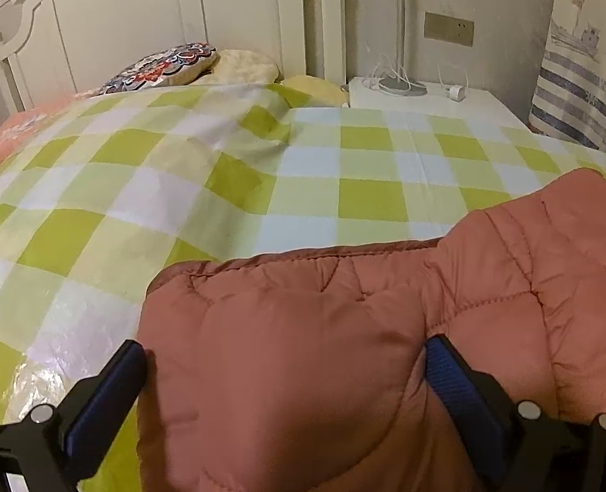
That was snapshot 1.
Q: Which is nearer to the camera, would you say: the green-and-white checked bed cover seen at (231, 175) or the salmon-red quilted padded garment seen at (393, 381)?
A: salmon-red quilted padded garment
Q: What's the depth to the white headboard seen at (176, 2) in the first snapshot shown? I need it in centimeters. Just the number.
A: 81.8
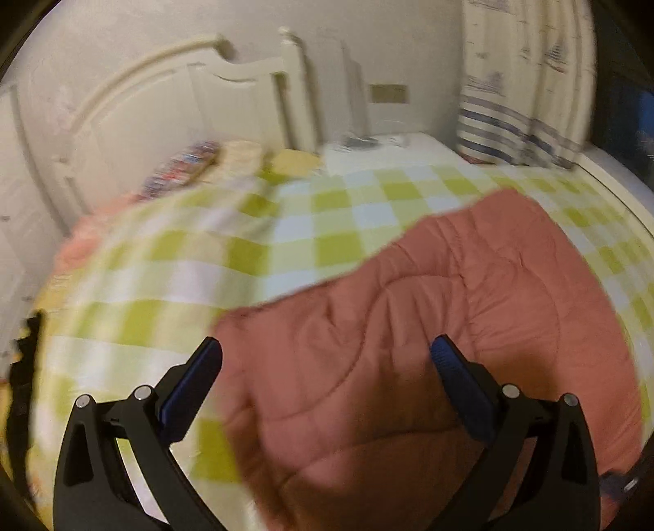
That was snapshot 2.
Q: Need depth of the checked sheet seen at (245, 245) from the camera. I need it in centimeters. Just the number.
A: 31.3
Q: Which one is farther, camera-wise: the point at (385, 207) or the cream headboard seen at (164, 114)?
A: cream headboard seen at (164, 114)
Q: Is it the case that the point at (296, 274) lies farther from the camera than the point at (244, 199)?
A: No
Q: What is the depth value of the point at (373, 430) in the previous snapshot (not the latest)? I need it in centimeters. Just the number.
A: 7.9
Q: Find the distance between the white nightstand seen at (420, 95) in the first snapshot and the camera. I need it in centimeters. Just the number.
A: 87.0
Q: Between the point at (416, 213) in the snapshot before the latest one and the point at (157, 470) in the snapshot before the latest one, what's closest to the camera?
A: point at (157, 470) in the snapshot before the latest one
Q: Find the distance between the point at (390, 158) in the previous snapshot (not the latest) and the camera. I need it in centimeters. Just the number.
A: 32.9
